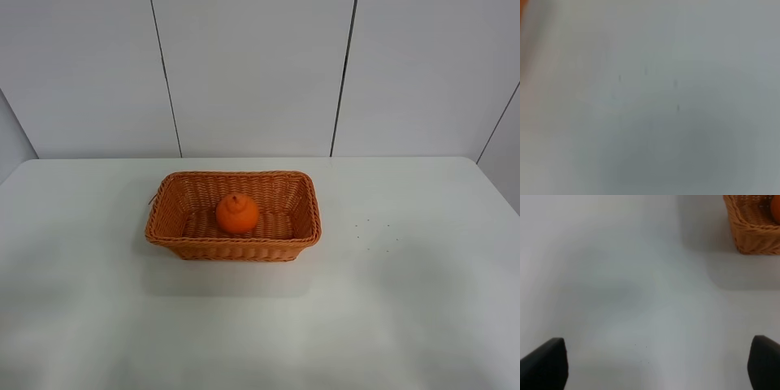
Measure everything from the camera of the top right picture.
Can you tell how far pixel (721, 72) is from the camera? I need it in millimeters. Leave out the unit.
541
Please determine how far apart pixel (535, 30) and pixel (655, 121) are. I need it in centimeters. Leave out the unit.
21.9
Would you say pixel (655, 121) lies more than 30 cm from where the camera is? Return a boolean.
True
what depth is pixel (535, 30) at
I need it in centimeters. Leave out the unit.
59.4
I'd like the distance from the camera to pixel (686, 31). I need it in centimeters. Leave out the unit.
59.4
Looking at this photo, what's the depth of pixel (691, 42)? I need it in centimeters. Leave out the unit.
57.9
